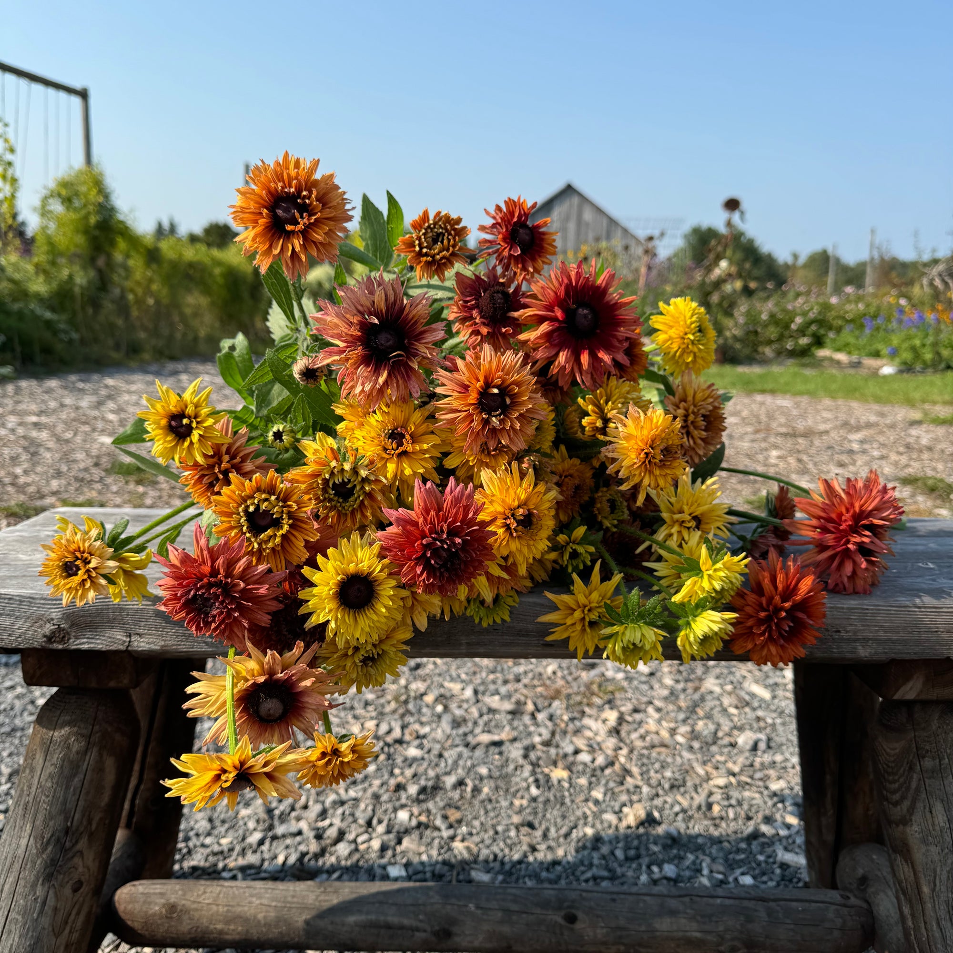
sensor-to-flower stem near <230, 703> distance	69.9 cm
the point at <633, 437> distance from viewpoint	76.1 cm
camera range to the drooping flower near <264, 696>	70.3 cm
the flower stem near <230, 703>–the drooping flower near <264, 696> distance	2.0 cm
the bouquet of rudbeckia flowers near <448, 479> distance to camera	79.0 cm
